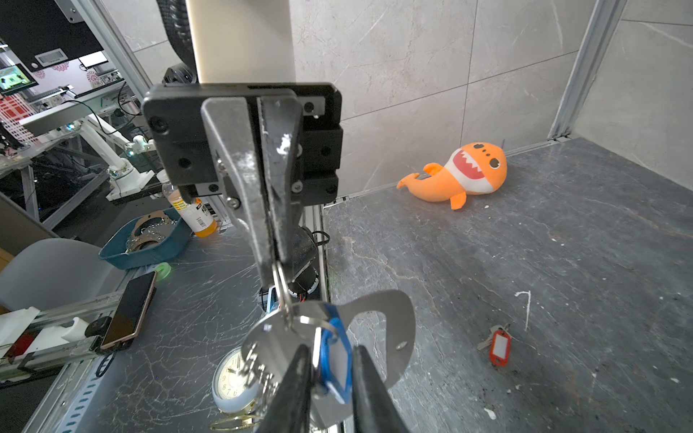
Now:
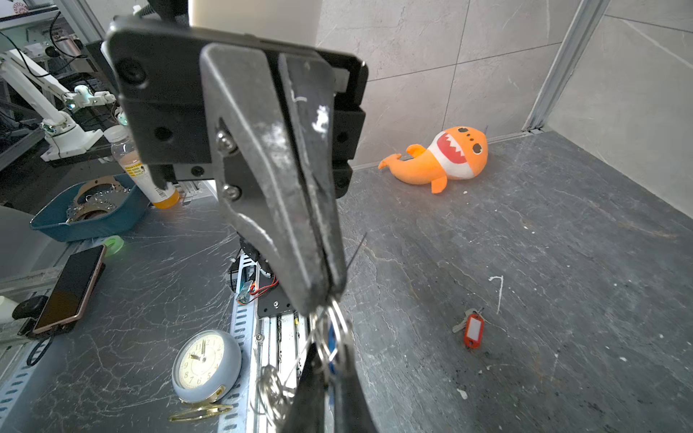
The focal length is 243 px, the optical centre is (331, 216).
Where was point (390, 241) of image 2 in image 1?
[410, 258]
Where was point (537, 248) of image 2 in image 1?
[568, 261]
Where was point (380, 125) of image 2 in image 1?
[397, 147]
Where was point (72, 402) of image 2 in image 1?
[130, 411]
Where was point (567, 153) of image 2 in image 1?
[598, 160]
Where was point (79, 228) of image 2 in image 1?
[136, 257]
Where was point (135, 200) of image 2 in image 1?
[180, 230]
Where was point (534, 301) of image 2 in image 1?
[566, 317]
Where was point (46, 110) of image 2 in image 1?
[111, 158]
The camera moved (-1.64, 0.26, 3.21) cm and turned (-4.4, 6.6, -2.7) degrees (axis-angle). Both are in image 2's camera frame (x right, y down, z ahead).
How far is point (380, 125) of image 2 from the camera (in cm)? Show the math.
Same point in image 1: (397, 147)
Lens distortion: small
Corrected for the turn = (397, 147) rotated by (4.4, -6.6, 2.7) degrees = (373, 131)
Parallax in x = 373 − 380 = -7 px, too small to triangulate
Depth ≈ 66.9 cm
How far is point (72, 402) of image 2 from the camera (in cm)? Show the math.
Same point in image 1: (130, 411)
Lens distortion: small, but non-square pixels can throw off triangulation
Depth ≈ 36.6 cm
